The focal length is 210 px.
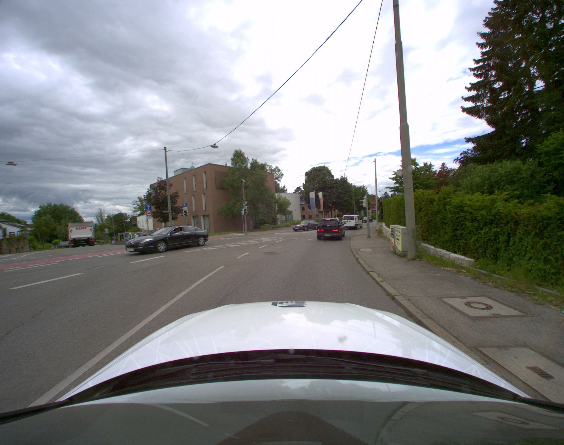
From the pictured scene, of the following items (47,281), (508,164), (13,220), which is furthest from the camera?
(13,220)

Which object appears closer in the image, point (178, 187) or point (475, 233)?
point (475, 233)

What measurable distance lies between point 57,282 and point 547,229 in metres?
11.9

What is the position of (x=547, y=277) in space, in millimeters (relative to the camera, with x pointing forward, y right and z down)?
(3936, 4875, 1030)

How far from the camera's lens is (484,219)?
5.50 meters

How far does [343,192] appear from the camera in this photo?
51.3 meters

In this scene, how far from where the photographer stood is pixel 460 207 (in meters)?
6.56

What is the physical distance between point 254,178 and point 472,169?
23775 millimetres

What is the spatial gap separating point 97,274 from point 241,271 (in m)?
4.69

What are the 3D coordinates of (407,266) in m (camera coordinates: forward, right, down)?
(6.27, 3.62, 1.33)

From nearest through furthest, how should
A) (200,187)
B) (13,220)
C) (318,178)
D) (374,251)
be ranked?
(374,251) → (200,187) → (318,178) → (13,220)

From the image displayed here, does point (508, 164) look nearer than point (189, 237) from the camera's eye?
No

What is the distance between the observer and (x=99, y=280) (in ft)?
19.8

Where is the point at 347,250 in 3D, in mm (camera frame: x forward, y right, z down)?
(11008, 3190, 1499)

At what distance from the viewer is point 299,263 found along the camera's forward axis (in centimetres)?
783

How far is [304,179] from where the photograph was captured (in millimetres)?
49558

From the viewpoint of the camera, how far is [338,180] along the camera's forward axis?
54.0 m

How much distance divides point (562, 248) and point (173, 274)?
29.0 feet

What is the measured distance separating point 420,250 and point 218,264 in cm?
765

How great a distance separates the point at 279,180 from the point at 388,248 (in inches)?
2488

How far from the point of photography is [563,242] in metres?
3.74

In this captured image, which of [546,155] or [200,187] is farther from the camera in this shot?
[200,187]

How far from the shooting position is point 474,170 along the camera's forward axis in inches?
639
